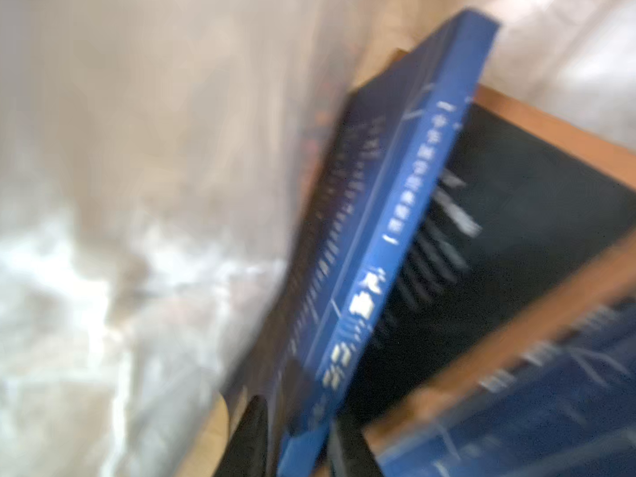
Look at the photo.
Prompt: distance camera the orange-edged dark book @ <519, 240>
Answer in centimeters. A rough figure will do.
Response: Somewhere near 9 centimeters.

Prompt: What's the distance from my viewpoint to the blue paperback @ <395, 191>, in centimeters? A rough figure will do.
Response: It's about 8 centimeters away.

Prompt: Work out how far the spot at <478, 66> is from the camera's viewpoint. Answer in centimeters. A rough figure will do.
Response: It's about 8 centimeters away.

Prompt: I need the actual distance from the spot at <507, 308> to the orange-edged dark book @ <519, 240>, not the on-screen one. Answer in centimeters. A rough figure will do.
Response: Straight line: 2 centimeters.

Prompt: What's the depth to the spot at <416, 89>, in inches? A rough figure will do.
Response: 3 inches.

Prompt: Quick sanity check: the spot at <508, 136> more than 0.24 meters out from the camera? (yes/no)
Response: no

